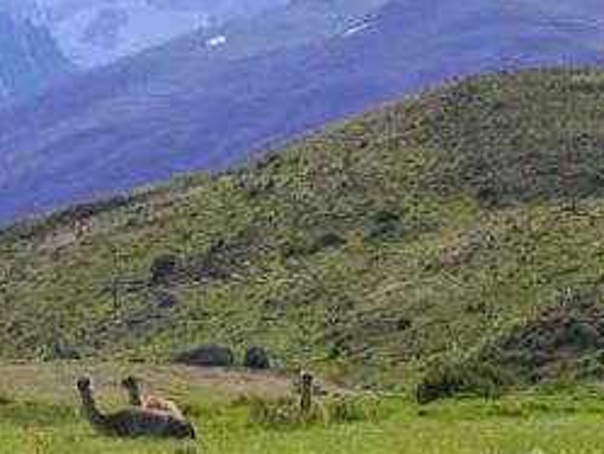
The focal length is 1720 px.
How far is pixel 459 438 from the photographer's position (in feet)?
132

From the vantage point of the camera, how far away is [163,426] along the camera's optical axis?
4158 centimetres

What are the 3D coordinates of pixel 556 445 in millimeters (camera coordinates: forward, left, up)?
(36574, -5440, -4668)

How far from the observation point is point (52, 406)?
56.9 m

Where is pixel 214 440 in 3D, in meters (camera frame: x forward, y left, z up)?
(40.72, 2.04, -5.01)

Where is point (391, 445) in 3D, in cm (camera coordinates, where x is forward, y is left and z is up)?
(3731, -195, -473)

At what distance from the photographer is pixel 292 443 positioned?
39403mm

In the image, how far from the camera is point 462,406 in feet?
184

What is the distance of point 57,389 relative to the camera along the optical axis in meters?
69.8

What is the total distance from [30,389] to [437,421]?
945 inches

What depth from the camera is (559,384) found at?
230ft

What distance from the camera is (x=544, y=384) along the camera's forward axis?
238ft

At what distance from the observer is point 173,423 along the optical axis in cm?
4175
